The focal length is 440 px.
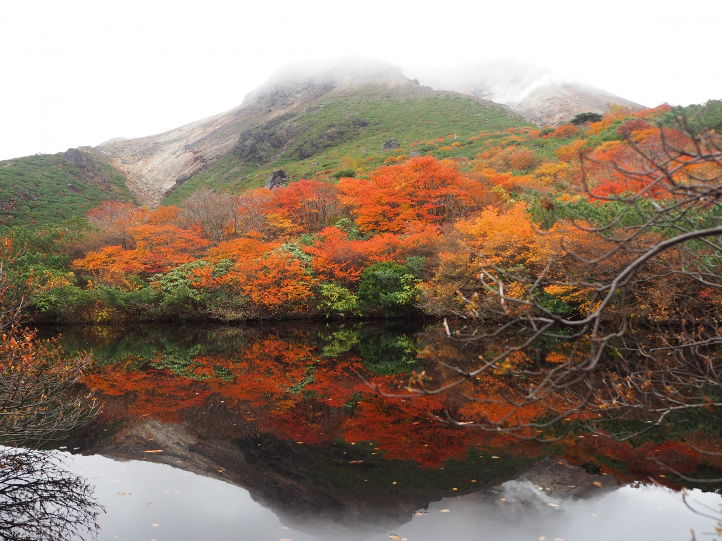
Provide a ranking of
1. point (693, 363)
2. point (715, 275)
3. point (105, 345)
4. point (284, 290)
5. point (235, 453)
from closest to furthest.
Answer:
point (715, 275) → point (235, 453) → point (693, 363) → point (105, 345) → point (284, 290)

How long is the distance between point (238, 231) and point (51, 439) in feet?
86.4

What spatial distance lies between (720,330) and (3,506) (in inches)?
411

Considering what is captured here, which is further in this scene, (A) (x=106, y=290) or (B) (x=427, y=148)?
(B) (x=427, y=148)

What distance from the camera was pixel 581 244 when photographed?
16.5 metres

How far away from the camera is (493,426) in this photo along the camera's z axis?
911cm

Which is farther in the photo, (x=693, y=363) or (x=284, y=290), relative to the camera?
(x=284, y=290)

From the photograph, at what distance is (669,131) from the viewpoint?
32.0 meters

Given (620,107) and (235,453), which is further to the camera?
(620,107)

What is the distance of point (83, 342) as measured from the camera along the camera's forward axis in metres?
21.9

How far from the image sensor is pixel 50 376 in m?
7.73

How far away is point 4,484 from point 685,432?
11778mm

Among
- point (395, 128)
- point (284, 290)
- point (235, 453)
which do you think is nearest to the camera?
point (235, 453)

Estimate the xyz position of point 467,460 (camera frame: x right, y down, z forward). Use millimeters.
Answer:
(1821, 3262, 7646)

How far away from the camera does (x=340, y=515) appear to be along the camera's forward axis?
632 centimetres

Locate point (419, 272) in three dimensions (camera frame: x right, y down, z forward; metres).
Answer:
(3.26, 0.09, 24.71)

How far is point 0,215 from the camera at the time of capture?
155ft

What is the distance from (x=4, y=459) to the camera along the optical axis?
25.9ft

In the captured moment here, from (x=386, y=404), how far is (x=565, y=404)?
402 cm

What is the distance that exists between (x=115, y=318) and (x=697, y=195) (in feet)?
101

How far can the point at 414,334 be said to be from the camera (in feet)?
72.3

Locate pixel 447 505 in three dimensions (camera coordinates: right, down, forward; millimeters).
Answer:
(1247, 3403, 6448)

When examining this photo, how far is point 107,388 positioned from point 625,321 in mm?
14078
